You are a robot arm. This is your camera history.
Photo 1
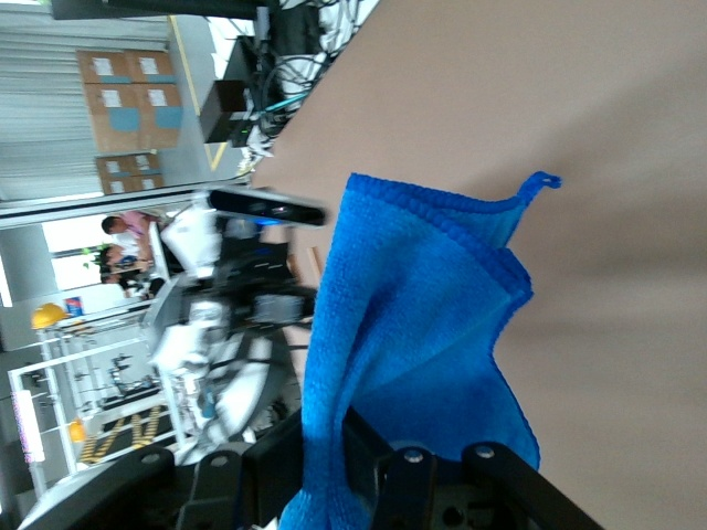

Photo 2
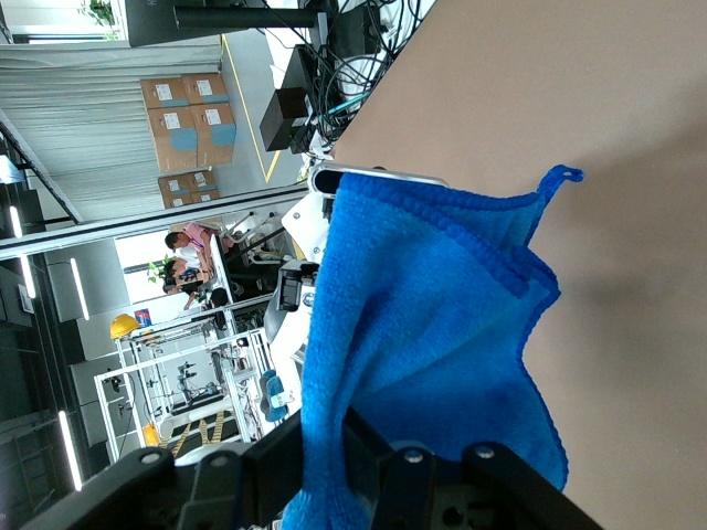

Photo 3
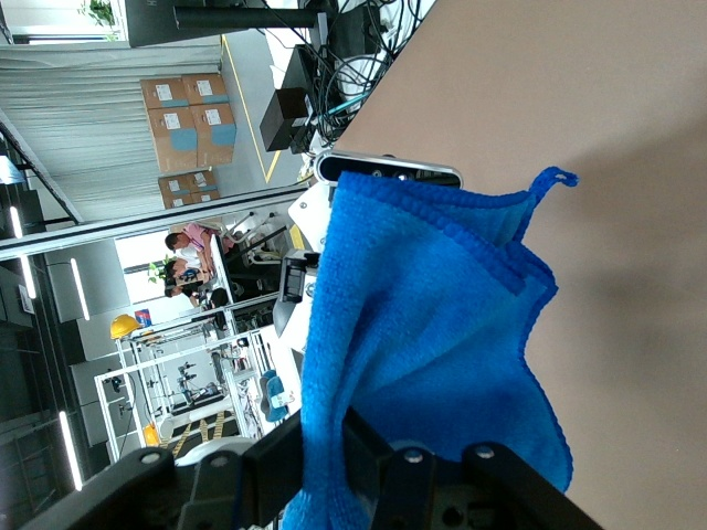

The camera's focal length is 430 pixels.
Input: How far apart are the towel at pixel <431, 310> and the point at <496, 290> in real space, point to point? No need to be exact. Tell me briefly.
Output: 1 inch
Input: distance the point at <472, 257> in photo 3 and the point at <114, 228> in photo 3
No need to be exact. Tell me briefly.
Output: My estimate is 42 inches.
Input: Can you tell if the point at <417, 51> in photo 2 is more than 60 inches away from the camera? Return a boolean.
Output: false
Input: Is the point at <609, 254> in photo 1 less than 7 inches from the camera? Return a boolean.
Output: false
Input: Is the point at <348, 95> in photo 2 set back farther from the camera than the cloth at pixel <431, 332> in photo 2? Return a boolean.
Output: true
